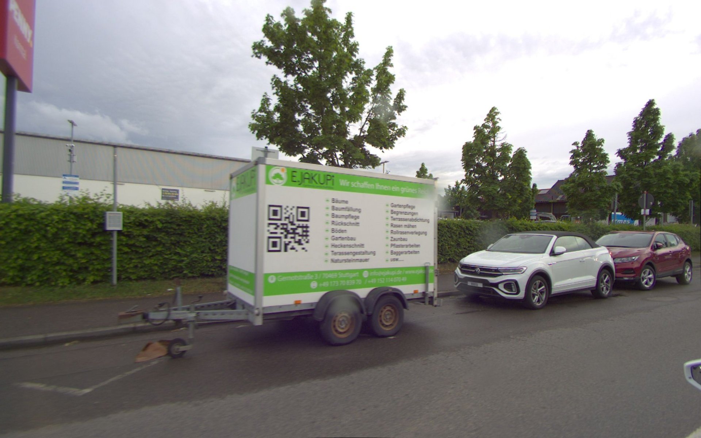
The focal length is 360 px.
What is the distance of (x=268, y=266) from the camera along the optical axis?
440 cm

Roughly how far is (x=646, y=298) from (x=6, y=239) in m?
13.2

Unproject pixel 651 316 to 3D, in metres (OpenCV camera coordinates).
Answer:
(5.24, 1.60, 6.32)

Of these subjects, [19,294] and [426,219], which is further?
[19,294]

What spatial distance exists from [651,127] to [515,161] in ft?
44.3

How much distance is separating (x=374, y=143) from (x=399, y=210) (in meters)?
5.36

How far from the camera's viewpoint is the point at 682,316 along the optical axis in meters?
6.32

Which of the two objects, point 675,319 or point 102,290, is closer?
point 675,319

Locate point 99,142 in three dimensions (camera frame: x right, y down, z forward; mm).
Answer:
(-25466, -7583, 36021)

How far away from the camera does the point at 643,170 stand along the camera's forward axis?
20.0 m

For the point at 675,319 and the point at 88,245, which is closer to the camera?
the point at 675,319

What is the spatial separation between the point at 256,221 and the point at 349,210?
1.37m

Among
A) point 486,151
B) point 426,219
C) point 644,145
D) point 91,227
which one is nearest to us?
point 426,219

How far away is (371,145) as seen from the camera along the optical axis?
415 inches

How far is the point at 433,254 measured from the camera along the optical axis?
5.89 metres

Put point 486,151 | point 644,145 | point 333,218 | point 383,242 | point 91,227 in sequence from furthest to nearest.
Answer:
point 644,145, point 486,151, point 91,227, point 383,242, point 333,218

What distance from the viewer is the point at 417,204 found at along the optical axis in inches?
227

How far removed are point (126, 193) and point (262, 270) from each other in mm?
40038

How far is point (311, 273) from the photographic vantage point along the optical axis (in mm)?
4719

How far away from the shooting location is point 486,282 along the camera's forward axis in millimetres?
7286

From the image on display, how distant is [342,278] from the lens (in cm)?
496

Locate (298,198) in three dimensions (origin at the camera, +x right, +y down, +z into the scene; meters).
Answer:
(-0.70, -0.29, 4.66)

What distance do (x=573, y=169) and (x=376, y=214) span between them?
55.5 ft
